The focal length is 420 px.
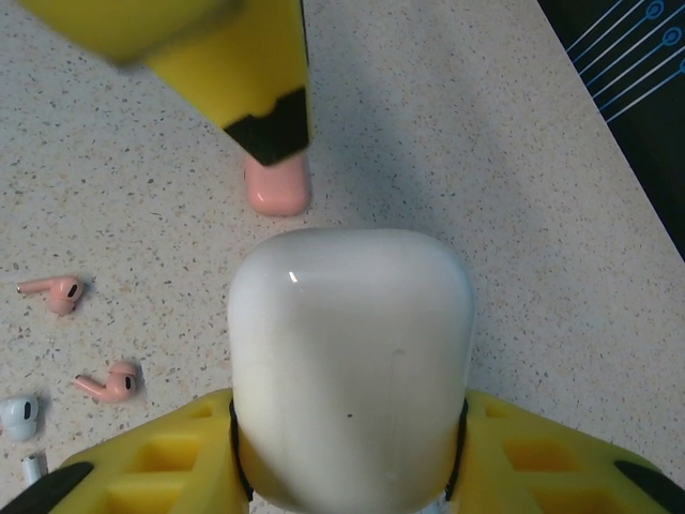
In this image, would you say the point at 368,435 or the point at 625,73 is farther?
the point at 625,73

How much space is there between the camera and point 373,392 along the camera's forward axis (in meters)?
0.070

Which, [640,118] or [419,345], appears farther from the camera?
[640,118]

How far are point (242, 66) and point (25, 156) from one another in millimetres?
271

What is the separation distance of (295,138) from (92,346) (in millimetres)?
211

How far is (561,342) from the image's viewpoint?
35.9cm

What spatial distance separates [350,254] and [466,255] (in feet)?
1.001

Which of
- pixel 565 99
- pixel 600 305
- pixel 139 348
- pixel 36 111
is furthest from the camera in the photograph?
pixel 565 99

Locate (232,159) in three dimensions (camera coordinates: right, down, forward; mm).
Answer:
(-83, -76, 312)

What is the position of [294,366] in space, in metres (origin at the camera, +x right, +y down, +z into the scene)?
(-0.008, 0.017, 0.069)

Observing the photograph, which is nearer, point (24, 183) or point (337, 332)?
point (337, 332)

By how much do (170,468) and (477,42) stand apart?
0.518 metres

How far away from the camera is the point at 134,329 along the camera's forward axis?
24.9 centimetres

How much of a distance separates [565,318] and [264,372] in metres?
0.368

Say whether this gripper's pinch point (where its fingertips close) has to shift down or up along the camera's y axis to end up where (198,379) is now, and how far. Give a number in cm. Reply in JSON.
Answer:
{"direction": "down", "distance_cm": 3.7}

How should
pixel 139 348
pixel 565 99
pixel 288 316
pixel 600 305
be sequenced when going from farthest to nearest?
pixel 565 99
pixel 600 305
pixel 139 348
pixel 288 316

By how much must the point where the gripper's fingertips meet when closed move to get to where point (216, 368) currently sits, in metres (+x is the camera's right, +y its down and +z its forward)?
(-0.080, 0.032, 0.165)

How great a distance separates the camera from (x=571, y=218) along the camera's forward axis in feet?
1.374

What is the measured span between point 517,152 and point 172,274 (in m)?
0.348

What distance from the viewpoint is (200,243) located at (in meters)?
0.281

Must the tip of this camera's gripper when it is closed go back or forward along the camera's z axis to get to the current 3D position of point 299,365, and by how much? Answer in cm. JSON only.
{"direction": "back", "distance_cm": 2.4}

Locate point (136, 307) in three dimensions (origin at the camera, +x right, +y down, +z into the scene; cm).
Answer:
(-12.6, 2.8, 25.4)

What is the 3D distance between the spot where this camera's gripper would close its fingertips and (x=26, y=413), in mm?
204

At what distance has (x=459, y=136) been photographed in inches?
15.89

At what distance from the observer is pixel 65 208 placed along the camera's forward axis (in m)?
0.259

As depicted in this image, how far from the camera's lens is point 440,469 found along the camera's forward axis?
3.06 inches

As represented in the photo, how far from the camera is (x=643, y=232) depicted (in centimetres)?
45.3
